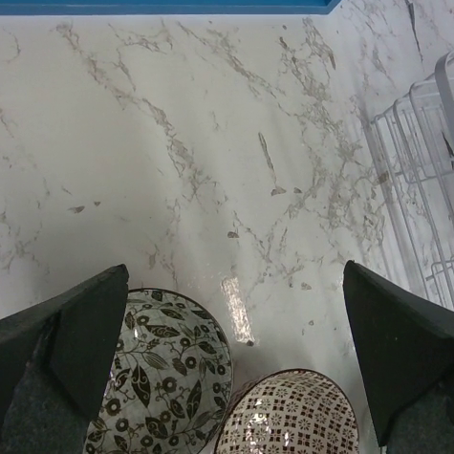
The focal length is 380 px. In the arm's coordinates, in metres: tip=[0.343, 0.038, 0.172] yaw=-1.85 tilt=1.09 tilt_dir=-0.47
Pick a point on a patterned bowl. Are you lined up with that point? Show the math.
Patterned bowl: pixel (297, 413)
Spot straight below the gripper: (167, 282)
Offset right in the picture ≈ 0.084 m
Offset up in the picture ≈ -0.093 m
Picture right, in the arm's axes = (cos(yaw), sin(yaw)) = (cos(-1.85), sin(-1.85)) = (-0.276, -0.961)
Picture up, in the arm's axes = (-sin(yaw), cos(yaw)) = (0.961, -0.276)
Move = offset right × picture right + offset up × picture up = 0.084 × (-0.276, -0.961) + (-0.093) × (0.961, -0.276) = (-0.113, -0.055) m
New position = tip + move = (0.343, 0.038) + (-0.113, -0.055) = (0.230, -0.017) m
Length of the move = √((-0.113)² + (-0.055)²) = 0.126 m
Lined up (within 0.02 m)? 0.126 ≥ 0.02, so no
